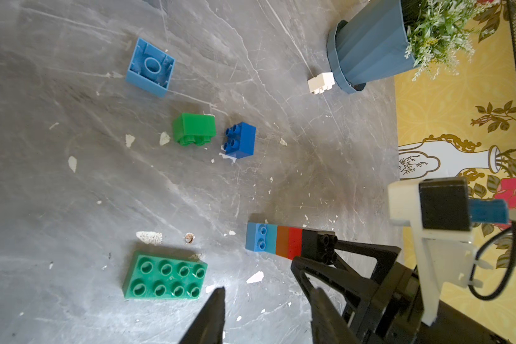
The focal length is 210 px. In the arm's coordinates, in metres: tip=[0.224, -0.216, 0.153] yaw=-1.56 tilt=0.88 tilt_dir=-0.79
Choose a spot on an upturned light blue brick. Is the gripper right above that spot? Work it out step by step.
Upturned light blue brick: at (150, 66)
Spot straight below the gripper: (167, 249)
Gap right in the picture ≈ -0.026 m
Gap up in the picture ≈ 0.156 m
Picture right, in the arm's axes = (cos(yaw), sin(yaw)) = (cos(-1.56), sin(-1.56)) = (0.011, -1.000)
Picture up, in the arm's axes = (-sin(yaw), cos(yaw)) = (1.000, 0.011)
Move = gap right · picture right + gap up · picture up = -0.026 · (0.011, -1.000) + 0.156 · (1.000, 0.011) = (0.156, 0.028) m
Goal = tip + move = (0.224, -0.216) + (0.156, 0.028) = (0.380, -0.188) m
Distance to move = √(0.156² + 0.028²) = 0.158 m
Lined up (within 0.02 m)? 0.158 ≥ 0.02, so no
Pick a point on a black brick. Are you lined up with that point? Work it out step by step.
Black brick: at (309, 241)
Spot straight below the gripper: (167, 249)
Gap right in the picture ≈ 0.111 m
Gap up in the picture ≈ 0.006 m
Picture right, in the arm's axes = (cos(yaw), sin(yaw)) = (cos(-1.56), sin(-1.56)) = (0.011, -1.000)
Picture up, in the arm's axes = (-sin(yaw), cos(yaw)) = (1.000, 0.011)
Move = gap right · picture right + gap up · picture up = 0.111 · (0.011, -1.000) + 0.006 · (1.000, 0.011) = (0.007, -0.111) m
Goal = tip + move = (0.224, -0.216) + (0.007, -0.111) = (0.231, -0.327) m
Distance to move = √(0.007² + (-0.111)²) = 0.111 m
Lined up (within 0.02 m)? 0.111 ≥ 0.02, so no
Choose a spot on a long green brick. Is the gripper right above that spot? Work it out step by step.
Long green brick: at (165, 275)
Spot straight below the gripper: (167, 249)
Gap right in the picture ≈ -0.008 m
Gap up in the picture ≈ -0.016 m
Picture right, in the arm's axes = (cos(yaw), sin(yaw)) = (cos(-1.56), sin(-1.56)) = (0.011, -1.000)
Picture up, in the arm's axes = (-sin(yaw), cos(yaw)) = (1.000, 0.011)
Move = gap right · picture right + gap up · picture up = -0.008 · (0.011, -1.000) + (-0.016) · (1.000, 0.011) = (-0.016, 0.008) m
Goal = tip + move = (0.224, -0.216) + (-0.016, 0.008) = (0.208, -0.208) m
Distance to move = √((-0.016)² + 0.008²) = 0.018 m
Lined up (within 0.02 m)? 0.018 < 0.02, so yes
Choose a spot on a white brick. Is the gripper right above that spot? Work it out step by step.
White brick: at (320, 83)
Spot straight below the gripper: (167, 249)
Gap right in the picture ≈ 0.222 m
Gap up in the picture ≈ 0.228 m
Picture right, in the arm's axes = (cos(yaw), sin(yaw)) = (cos(-1.56), sin(-1.56)) = (0.011, -1.000)
Picture up, in the arm's axes = (-sin(yaw), cos(yaw)) = (1.000, 0.011)
Move = gap right · picture right + gap up · picture up = 0.222 · (0.011, -1.000) + 0.228 · (1.000, 0.011) = (0.230, -0.219) m
Goal = tip + move = (0.224, -0.216) + (0.230, -0.219) = (0.454, -0.435) m
Distance to move = √(0.230² + (-0.219)²) = 0.318 m
Lined up (within 0.02 m)? 0.318 ≥ 0.02, so no
